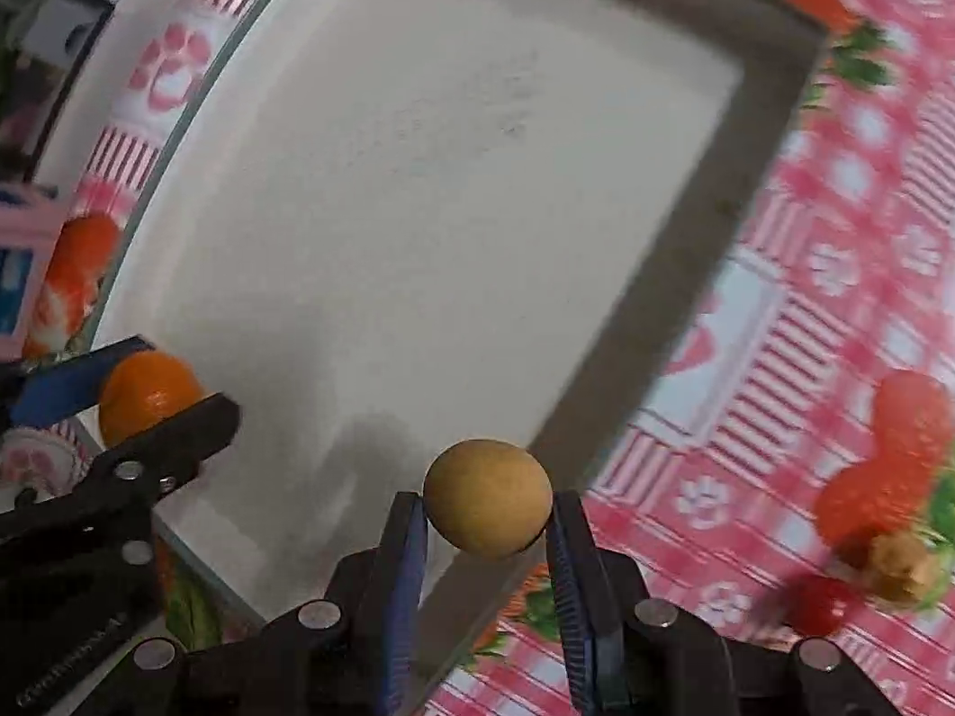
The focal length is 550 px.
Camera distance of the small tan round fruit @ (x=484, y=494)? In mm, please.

Its depth is about 108 mm.

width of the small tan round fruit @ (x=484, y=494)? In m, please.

Probably around 0.026 m.

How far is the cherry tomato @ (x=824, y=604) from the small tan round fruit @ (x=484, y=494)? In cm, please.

approx 13.7 cm

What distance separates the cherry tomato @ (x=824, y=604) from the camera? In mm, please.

It's 152 mm away.

